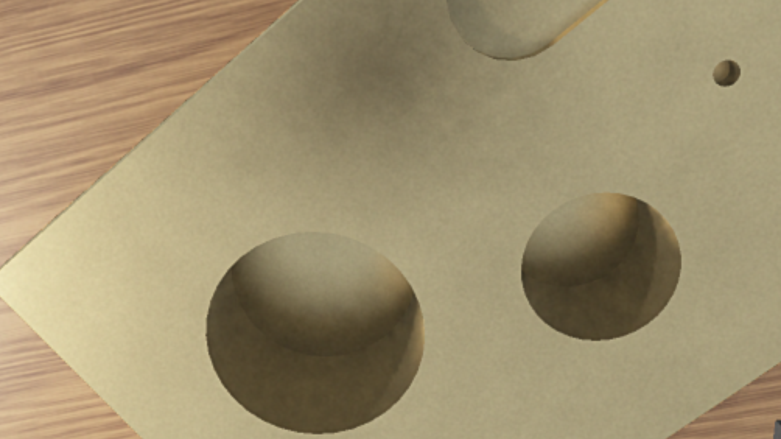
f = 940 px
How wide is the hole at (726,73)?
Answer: around 0.006 m
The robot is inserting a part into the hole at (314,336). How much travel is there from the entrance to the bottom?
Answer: around 0.043 m
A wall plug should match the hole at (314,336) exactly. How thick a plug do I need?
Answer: around 0.051 m
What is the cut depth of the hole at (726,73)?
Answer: around 0.006 m
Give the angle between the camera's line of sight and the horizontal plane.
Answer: around 73°
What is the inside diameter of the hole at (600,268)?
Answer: around 0.035 m
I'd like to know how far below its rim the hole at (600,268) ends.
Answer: around 0.034 m
